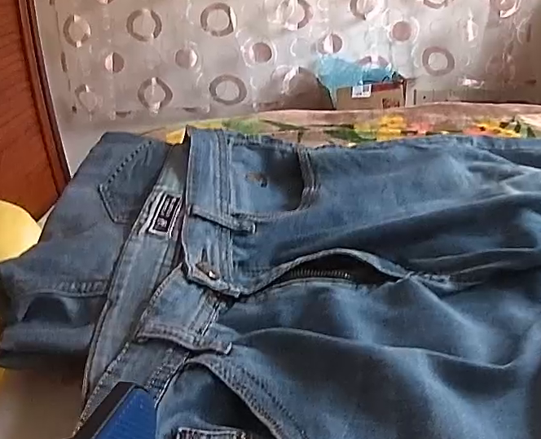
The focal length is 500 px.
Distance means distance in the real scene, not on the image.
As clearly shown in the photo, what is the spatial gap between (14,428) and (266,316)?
0.607ft

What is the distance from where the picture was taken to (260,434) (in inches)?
9.55

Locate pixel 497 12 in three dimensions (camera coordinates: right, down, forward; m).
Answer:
(0.968, -0.946, 1.951)

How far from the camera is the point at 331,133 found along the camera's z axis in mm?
1395

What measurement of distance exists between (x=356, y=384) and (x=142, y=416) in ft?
0.55

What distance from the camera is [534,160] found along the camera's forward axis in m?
0.48

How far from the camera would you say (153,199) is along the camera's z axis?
40.5 cm

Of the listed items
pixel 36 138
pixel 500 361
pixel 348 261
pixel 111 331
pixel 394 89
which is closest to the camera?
pixel 500 361

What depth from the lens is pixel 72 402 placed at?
0.955ft

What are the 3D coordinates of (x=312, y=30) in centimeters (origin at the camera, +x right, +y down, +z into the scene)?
(15.7, -81.4, 206.4)

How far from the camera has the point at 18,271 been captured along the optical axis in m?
0.31

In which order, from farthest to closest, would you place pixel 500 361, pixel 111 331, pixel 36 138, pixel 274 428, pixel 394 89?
pixel 394 89
pixel 36 138
pixel 111 331
pixel 500 361
pixel 274 428

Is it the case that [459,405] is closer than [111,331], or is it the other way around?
[459,405]

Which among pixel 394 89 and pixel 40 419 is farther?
pixel 394 89

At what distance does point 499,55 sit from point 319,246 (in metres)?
2.08

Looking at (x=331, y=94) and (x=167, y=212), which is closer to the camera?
(x=167, y=212)

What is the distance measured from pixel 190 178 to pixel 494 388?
297 mm

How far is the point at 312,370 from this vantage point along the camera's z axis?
0.27 meters

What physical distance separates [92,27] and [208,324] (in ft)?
6.89

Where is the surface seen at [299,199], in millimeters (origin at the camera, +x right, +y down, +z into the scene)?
(27, -18, 469)

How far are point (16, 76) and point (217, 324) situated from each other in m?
1.09

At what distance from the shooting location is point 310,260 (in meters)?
0.36

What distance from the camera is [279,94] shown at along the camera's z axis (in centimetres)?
218.1
